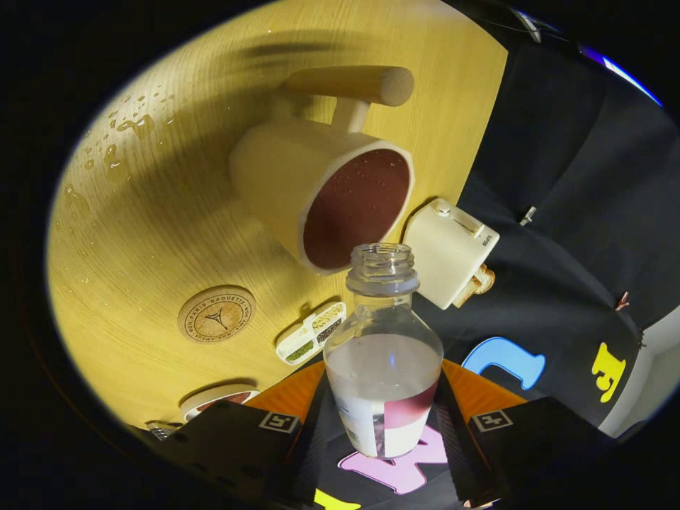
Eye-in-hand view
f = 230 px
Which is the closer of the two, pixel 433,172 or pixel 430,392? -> Pixel 430,392
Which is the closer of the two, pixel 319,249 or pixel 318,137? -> Pixel 318,137
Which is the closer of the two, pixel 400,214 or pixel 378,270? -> Pixel 378,270
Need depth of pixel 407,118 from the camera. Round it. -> Around 9 inches
